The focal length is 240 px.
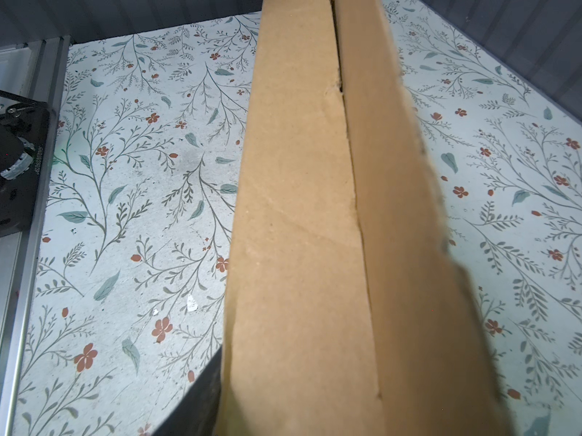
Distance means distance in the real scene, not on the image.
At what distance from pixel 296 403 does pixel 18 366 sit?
0.944ft

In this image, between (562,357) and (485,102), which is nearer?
(562,357)

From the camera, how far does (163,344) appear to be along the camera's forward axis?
0.225 m

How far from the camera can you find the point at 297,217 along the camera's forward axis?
9.2cm

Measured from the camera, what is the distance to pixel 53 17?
451 mm

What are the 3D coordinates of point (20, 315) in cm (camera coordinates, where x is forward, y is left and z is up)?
(24.1, 25.1, -8.5)

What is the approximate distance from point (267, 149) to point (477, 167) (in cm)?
32.0

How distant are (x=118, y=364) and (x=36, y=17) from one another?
0.588 meters

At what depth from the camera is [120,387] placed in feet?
0.693

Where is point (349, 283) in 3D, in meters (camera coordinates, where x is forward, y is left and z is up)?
(0.079, -0.019, -0.020)

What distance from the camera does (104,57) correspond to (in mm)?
438

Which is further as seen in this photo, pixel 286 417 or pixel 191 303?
pixel 191 303

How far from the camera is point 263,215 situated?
0.094 meters

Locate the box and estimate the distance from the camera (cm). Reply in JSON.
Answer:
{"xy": [297, 189], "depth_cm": 9.7}

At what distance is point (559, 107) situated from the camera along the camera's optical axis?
0.351m

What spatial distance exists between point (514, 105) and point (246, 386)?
498 millimetres

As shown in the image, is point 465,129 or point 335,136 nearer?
point 335,136

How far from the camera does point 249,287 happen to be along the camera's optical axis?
8.3cm
